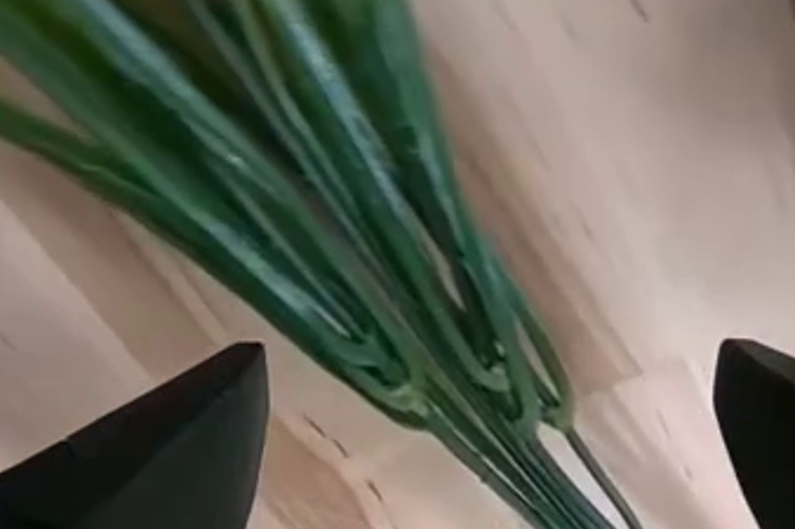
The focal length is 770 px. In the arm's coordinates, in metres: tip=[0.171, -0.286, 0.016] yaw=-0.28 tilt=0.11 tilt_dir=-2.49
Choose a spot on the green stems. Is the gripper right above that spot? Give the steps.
Green stems: at (368, 266)
Where the gripper would land: (498, 301)
Gap right in the picture ≈ -0.022 m
Gap up in the picture ≈ 0.006 m
Picture right, in the arm's axes = (cos(yaw), sin(yaw)) = (cos(-0.28), sin(-0.28)) = (0.961, -0.276)
Picture up, in the arm's axes = (-sin(yaw), cos(yaw)) = (0.276, 0.961)
Move = gap right × picture right + gap up × picture up = -0.022 × (0.961, -0.276) + 0.006 × (0.276, 0.961) = (-0.019, 0.012) m
Goal = tip + move = (0.171, -0.286) + (-0.019, 0.012) = (0.152, -0.274) m
Length of the move = √((-0.019)² + 0.012²) = 0.022 m
Lined up (within 0.02 m)? 0.022 ≥ 0.02, so no
